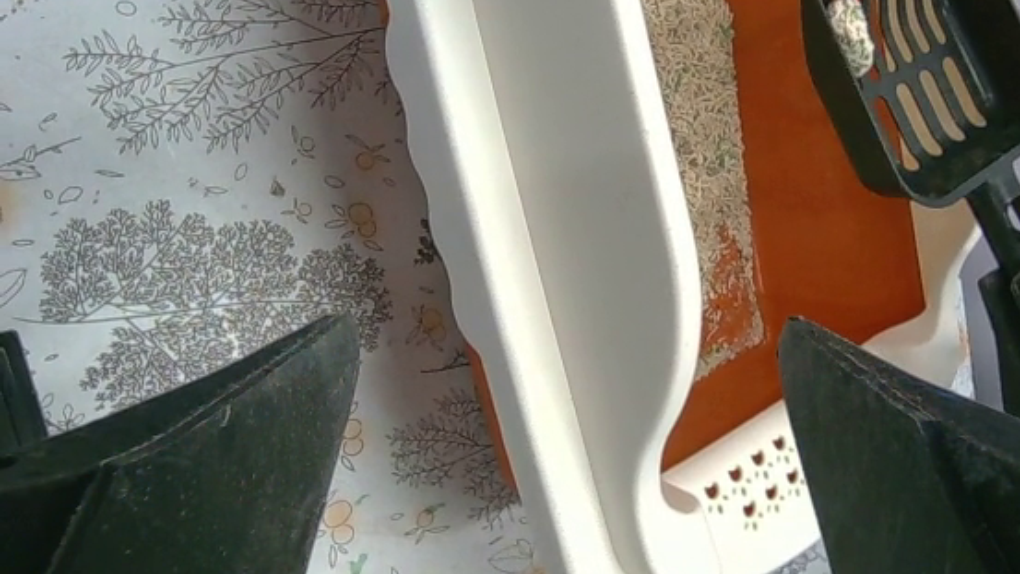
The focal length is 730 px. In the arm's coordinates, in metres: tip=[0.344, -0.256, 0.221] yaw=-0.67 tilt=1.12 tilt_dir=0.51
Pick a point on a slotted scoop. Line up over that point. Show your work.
Slotted scoop: pixel (952, 98)
Spot straight below the gripper: (280, 329)
Offset right in the image ≈ 0.223 m
Offset up in the image ≈ 0.100 m
Image right, in the arm's axes = (cos(yaw), sin(yaw)) = (cos(-0.67), sin(-0.67)) = (0.784, -0.621)
Image up, in the arm's axes = (-sin(yaw), cos(yaw)) = (0.621, 0.784)
Move = offset right × image right + offset up × image up = 0.223 × (0.784, -0.621) + 0.100 × (0.621, 0.784) = (0.237, -0.060) m
New position = tip + move = (0.344, -0.256) + (0.237, -0.060) = (0.581, -0.316) m
Length of the move = √(0.237² + (-0.060)²) = 0.244 m
Lined up before moving (within 0.02 m)? 0.244 ≥ 0.02, so no
